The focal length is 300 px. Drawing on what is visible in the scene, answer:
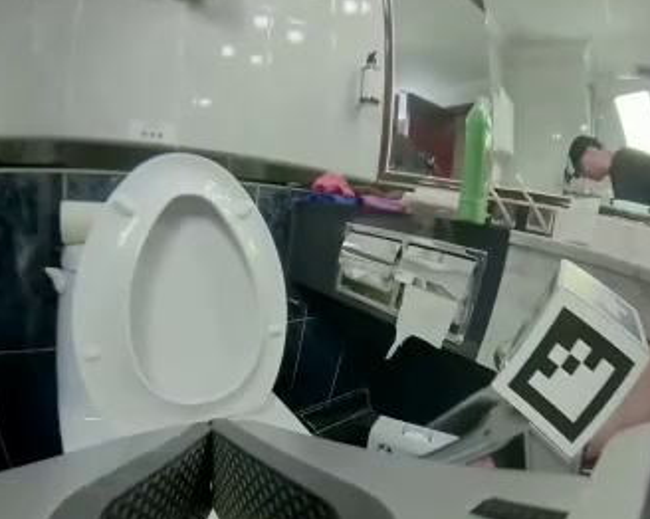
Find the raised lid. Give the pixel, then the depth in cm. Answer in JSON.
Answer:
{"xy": [179, 296], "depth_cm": 42.7}

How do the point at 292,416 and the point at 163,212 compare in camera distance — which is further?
the point at 292,416

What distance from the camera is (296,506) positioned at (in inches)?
2.56

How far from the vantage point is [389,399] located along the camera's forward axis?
1.267m

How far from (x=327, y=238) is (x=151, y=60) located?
1.871 ft

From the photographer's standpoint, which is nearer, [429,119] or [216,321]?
[216,321]

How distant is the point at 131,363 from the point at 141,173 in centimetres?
27.0

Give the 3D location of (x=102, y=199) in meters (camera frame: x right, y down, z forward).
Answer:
(-0.431, -0.130, 0.476)

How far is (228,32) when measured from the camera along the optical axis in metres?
0.592

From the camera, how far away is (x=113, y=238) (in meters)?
0.321

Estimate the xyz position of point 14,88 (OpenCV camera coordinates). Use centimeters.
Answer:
(-52.6, -34.1, 30.5)

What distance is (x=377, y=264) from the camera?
2.156 ft

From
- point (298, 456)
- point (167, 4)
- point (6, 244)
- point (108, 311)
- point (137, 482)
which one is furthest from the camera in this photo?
point (167, 4)

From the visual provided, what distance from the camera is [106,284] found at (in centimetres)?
30.7

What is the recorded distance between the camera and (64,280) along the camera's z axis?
1.169ft

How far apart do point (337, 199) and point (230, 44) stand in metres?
0.452

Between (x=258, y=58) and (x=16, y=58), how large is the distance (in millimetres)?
545

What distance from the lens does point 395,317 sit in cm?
63.7
